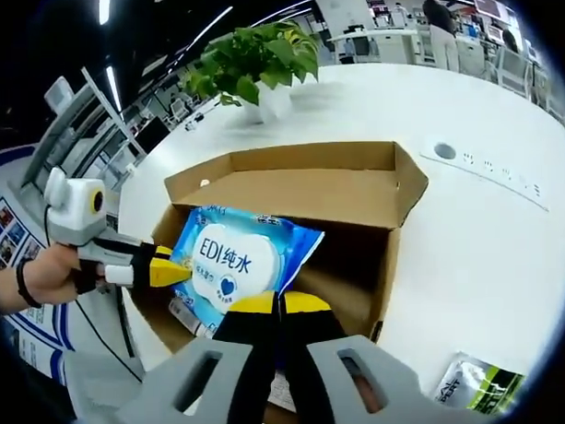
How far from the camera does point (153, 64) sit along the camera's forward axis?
3466 mm

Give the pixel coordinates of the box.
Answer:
(306, 182)

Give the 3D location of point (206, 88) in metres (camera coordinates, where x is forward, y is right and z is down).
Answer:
(0.398, -0.194, -0.318)

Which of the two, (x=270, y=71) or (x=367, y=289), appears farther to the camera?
(x=270, y=71)

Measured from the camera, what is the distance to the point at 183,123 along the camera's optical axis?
122.4cm

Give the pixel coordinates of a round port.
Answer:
(444, 151)

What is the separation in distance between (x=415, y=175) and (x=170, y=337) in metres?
0.261

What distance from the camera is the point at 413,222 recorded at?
19.5 cm

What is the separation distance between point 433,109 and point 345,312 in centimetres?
44.3

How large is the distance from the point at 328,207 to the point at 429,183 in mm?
176

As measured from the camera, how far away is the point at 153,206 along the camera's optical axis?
522 mm

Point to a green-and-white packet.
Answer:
(467, 380)

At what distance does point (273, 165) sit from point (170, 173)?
1.656 feet

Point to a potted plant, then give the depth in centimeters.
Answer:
(260, 57), 34.4 centimeters

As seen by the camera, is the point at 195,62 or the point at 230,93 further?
the point at 195,62

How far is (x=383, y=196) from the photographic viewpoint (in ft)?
0.526

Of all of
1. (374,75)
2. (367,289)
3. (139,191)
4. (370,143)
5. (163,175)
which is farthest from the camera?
(139,191)

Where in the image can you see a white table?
(481, 246)

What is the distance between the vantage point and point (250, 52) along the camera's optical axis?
328 mm

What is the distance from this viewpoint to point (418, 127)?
0.908ft

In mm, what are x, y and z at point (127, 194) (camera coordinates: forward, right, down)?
(832, -866, -93)

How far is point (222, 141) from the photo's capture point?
576 mm
